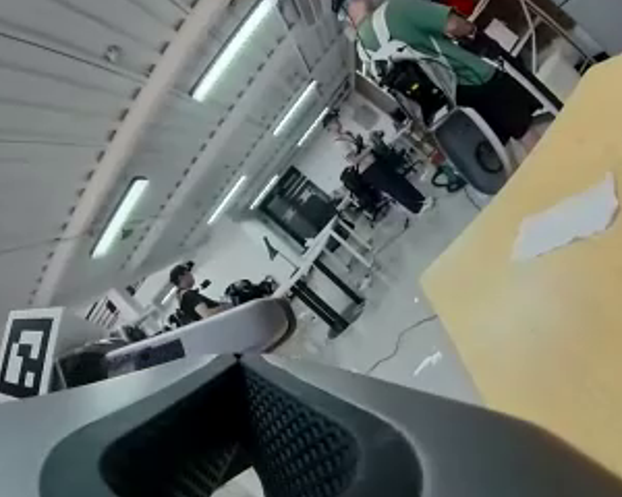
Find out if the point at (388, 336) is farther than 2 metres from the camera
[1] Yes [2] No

1

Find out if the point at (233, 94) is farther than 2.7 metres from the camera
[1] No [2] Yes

2

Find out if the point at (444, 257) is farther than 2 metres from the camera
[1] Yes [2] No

2

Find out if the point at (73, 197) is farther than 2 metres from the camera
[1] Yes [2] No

1

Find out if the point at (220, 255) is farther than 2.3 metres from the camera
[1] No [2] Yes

2

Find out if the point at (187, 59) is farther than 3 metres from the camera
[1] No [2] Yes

1

